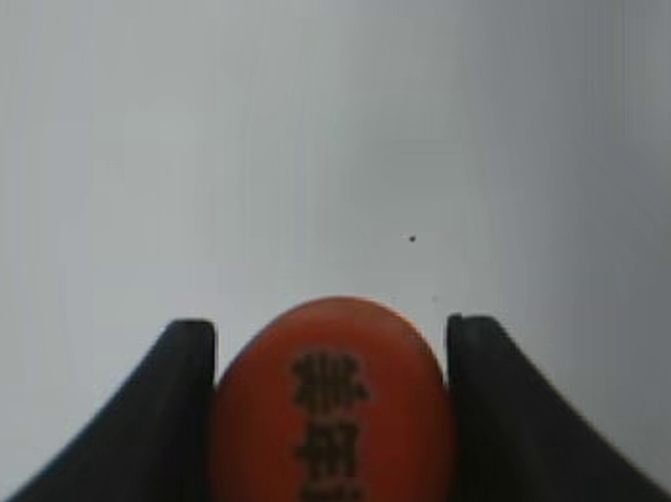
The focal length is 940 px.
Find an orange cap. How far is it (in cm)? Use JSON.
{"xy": [332, 437], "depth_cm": 9.8}
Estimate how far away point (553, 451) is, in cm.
8.6
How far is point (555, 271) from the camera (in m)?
0.229
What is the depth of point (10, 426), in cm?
24.2
